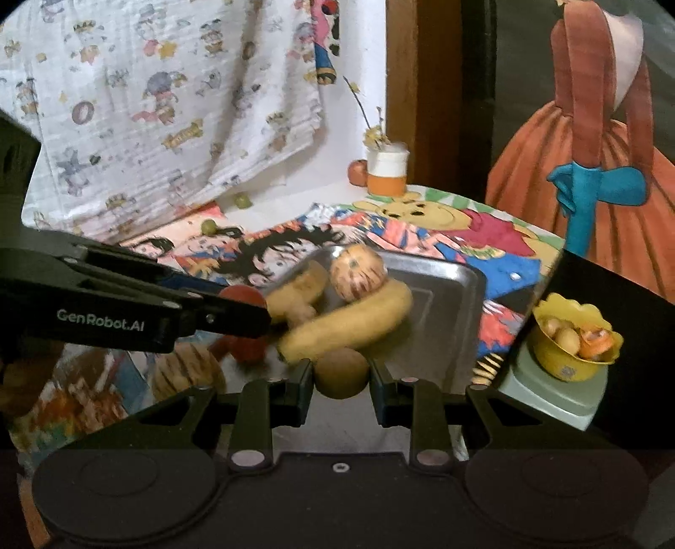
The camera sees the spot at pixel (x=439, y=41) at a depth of 52.0 cm.
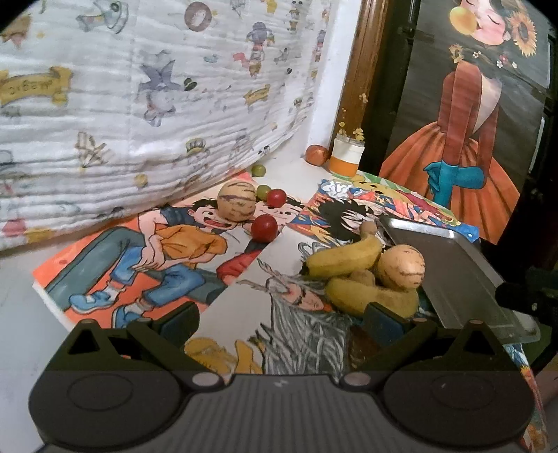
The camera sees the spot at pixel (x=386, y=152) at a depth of 86.6 cm.
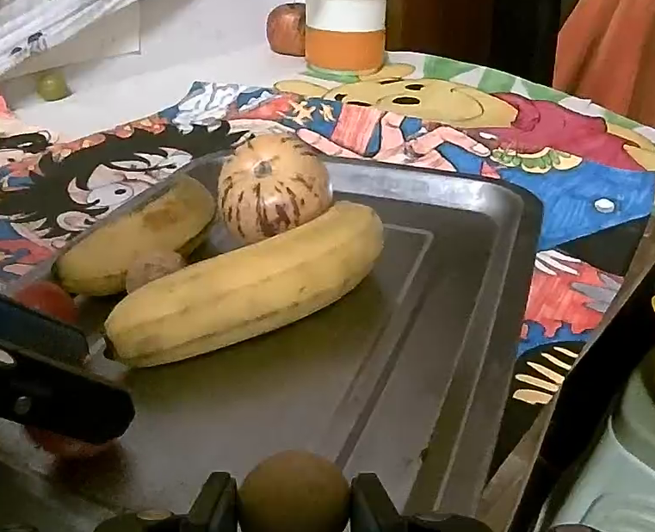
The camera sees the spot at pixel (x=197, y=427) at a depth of 20.1 cm.
